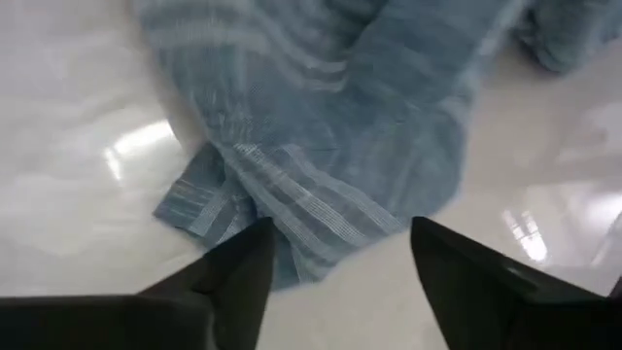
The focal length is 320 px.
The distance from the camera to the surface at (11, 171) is 6 in.
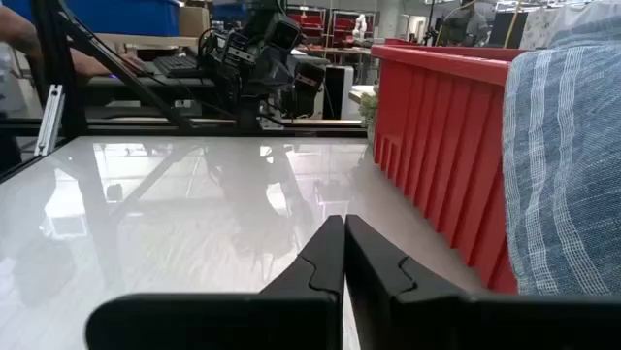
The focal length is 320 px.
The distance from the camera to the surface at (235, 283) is 13 in.
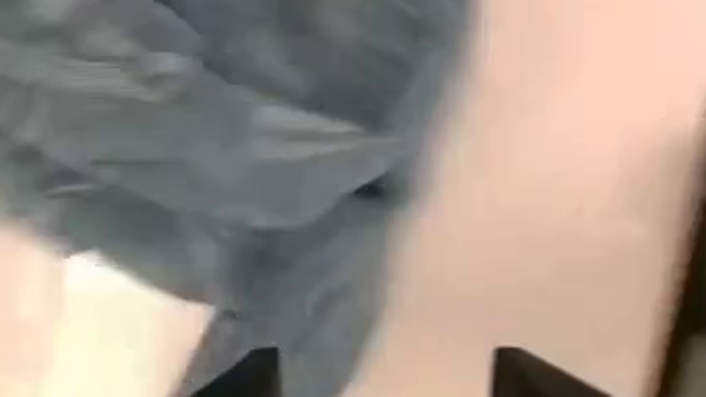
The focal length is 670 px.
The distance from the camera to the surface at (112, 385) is 15 in.
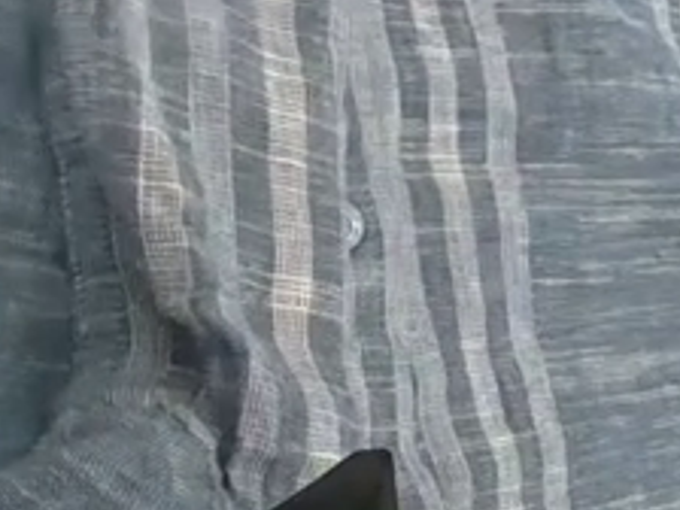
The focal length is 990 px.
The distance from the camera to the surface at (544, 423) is 10 in.
